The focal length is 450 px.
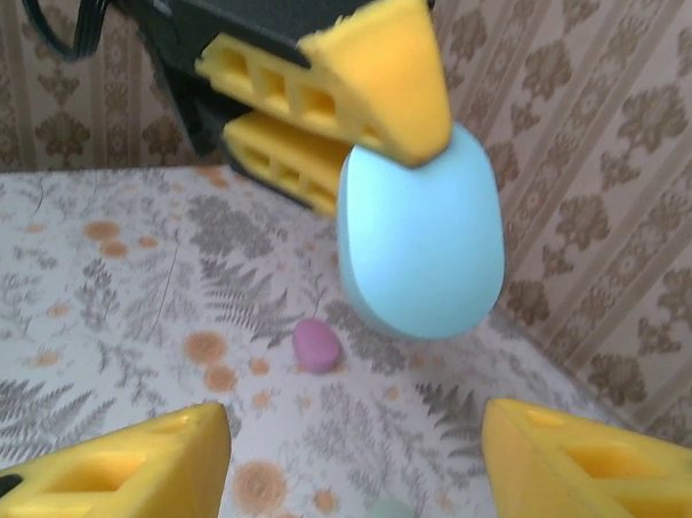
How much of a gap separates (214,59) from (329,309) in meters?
0.433

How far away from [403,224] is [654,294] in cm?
51.4

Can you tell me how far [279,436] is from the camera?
0.385 metres

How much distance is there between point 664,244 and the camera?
47.7 cm

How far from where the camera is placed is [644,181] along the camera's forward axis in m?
0.484

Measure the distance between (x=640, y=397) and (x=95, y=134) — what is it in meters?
0.823

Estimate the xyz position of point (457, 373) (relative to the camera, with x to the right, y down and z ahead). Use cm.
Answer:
(12.6, 13.0, 50.4)

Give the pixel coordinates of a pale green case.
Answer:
(392,514)

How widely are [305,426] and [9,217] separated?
0.417 meters

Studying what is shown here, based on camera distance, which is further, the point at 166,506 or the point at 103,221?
the point at 103,221

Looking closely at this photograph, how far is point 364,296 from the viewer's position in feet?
0.332

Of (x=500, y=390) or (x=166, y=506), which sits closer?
(x=166, y=506)

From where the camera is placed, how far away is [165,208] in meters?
0.603

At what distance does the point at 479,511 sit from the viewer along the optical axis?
37.8 cm

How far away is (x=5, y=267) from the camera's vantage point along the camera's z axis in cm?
45.0

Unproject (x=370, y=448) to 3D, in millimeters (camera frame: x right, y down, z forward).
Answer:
(22, 170, 400)

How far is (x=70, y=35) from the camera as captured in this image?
582 mm

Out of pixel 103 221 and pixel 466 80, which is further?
pixel 466 80

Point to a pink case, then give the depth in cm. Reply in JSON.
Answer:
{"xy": [315, 345], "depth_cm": 44.7}
